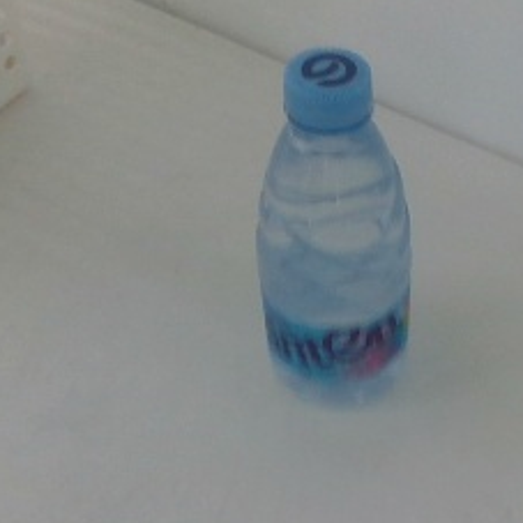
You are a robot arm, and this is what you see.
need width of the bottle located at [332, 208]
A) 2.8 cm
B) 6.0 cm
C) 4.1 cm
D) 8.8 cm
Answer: B)
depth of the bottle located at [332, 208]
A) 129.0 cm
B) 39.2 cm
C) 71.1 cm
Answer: B)
